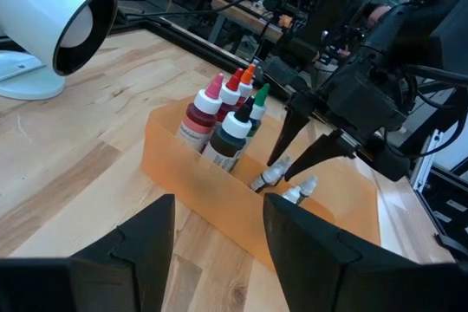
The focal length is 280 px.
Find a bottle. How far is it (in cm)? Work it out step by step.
Location: (200, 117)
Edges: (191, 104), (216, 115)
Apparent size = √((216 − 191)² + (115 − 104)²) = 27 px
Real size ≈ 3.1 cm
Depth = focal length × real size / apparent size = 280 × 3.1 / 27 = 32.1 cm
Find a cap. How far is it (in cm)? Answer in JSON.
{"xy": [308, 185], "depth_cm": 36.2}
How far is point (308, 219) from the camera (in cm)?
8.0
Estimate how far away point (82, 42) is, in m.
0.33
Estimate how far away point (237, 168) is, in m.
0.41
